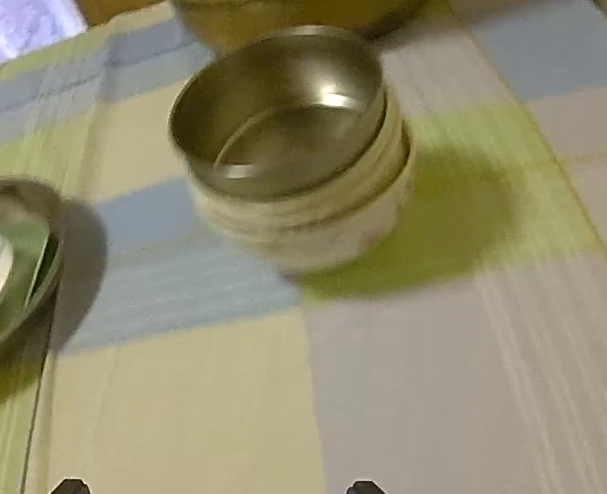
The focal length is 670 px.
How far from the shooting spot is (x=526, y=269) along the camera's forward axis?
14.40 inches

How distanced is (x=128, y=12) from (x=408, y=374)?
61.6 cm

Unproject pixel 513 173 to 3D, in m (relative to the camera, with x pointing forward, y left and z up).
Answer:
(0.420, -0.134, 0.048)

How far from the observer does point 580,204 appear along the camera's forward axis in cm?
38.8

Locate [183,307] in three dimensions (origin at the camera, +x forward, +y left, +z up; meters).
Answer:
(0.414, 0.074, -0.037)

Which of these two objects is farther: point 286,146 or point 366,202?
point 286,146

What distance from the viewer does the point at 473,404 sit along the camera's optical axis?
318mm

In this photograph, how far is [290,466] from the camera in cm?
31.9

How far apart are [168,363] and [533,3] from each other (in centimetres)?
44.1

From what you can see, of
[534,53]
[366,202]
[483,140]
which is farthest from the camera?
[534,53]

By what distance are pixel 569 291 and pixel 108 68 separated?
1.723 ft

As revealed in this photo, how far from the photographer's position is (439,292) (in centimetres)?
37.0

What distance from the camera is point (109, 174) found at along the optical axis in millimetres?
540

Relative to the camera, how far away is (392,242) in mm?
406

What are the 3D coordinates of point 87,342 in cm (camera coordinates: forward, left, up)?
(41.3, 13.6, -6.0)

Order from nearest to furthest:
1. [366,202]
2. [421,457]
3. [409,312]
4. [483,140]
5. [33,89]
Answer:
[421,457] < [366,202] < [409,312] < [483,140] < [33,89]

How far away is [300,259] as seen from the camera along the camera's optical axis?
353 millimetres

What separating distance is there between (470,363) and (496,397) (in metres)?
0.024

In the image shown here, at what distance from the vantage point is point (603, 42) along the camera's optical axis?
49.5 cm

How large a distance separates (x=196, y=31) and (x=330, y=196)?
328 millimetres

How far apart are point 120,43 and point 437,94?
38.9 cm

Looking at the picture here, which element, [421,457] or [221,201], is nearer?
[421,457]

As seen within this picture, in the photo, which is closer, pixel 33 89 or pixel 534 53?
pixel 534 53
